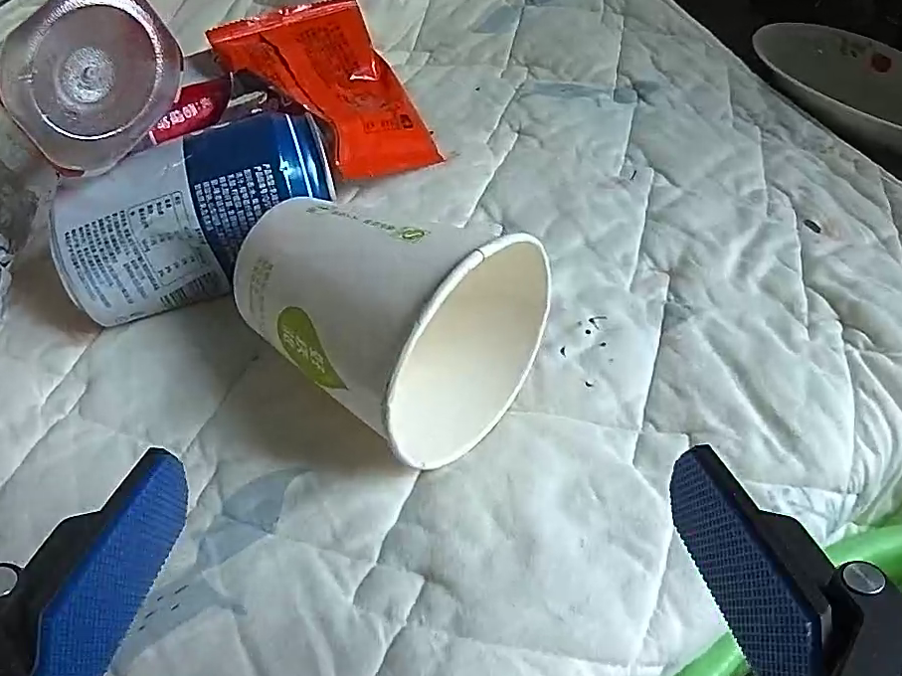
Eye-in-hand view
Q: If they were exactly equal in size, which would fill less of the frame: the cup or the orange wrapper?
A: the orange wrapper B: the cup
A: A: the orange wrapper
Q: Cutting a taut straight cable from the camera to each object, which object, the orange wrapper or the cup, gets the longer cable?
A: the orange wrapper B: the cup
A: A: the orange wrapper
